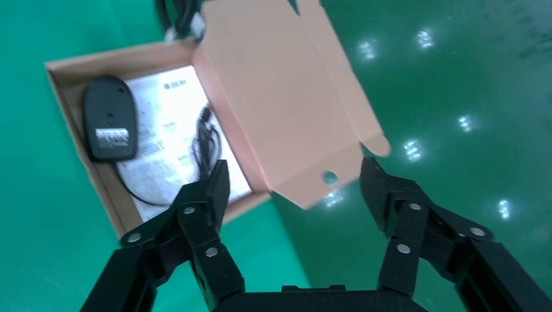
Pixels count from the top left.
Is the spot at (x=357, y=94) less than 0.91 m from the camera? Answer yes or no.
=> yes
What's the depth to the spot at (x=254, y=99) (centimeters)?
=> 40.5 cm.
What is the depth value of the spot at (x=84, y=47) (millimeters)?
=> Estimated at 374 mm.
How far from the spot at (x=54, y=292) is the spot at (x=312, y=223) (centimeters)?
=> Looks like 34.2 cm.
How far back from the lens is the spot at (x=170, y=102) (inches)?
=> Close to 16.0 in.
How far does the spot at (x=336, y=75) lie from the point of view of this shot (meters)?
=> It's 0.473 m away.
